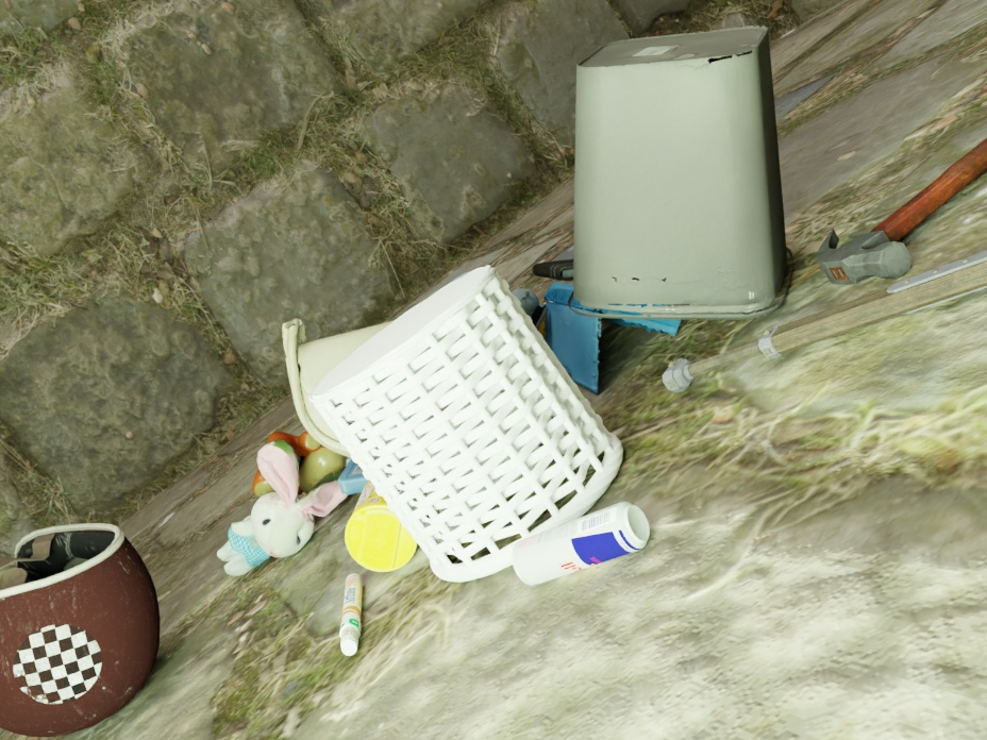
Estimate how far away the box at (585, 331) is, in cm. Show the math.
Edges: (546, 291), (676, 334)
Physical span ≈ 15.1 cm
Span in pixels = √((676 − 546)² + (334 − 291)²) = 137 px
Focal length ≈ 980 px
Depth = focal length × physical span / span in pixels = 980 × 15.1 / 137 = 108.0 cm
